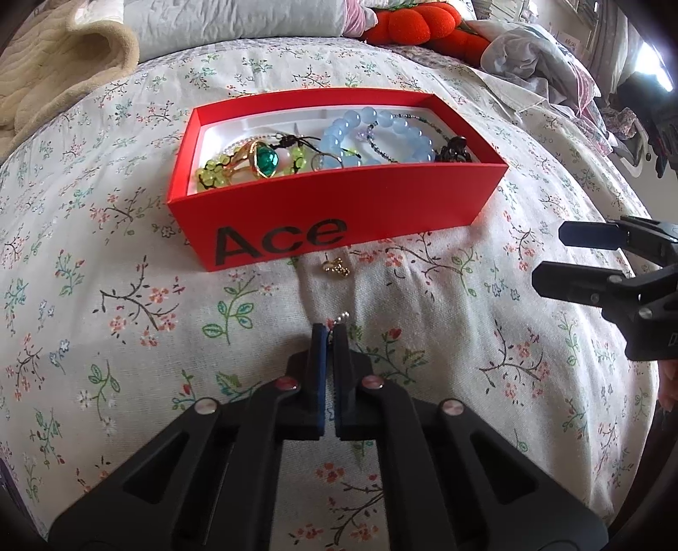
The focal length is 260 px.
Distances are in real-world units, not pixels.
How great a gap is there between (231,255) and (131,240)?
0.077 m

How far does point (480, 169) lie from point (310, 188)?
9.1 centimetres

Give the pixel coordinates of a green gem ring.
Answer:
(265, 163)

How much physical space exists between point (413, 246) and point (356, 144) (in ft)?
0.227

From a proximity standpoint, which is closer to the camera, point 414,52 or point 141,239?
point 141,239

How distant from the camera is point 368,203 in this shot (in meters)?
0.121

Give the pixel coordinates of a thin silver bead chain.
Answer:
(342, 317)

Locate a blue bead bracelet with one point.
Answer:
(381, 126)

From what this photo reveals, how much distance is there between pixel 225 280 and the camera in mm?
133

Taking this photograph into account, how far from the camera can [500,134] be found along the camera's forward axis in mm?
268

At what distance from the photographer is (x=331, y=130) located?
139 mm

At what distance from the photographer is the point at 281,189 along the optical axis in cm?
10.0

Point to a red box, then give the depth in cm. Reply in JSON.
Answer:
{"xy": [339, 203], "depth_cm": 11.6}

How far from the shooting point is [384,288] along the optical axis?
0.134 meters

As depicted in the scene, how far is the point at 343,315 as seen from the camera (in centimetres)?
12.9

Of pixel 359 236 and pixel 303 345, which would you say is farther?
pixel 359 236

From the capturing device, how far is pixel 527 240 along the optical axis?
167 millimetres

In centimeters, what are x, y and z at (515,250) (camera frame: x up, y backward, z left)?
(1.2, -15.9, -14.2)

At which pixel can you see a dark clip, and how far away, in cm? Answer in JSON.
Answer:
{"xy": [453, 153], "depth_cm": 12.7}

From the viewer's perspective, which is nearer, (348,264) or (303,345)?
(303,345)

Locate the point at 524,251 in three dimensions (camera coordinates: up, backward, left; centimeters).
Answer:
(1.2, -16.0, -15.3)

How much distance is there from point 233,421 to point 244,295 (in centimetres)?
7.5

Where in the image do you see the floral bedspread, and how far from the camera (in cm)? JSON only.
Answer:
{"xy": [126, 296], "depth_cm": 11.3}
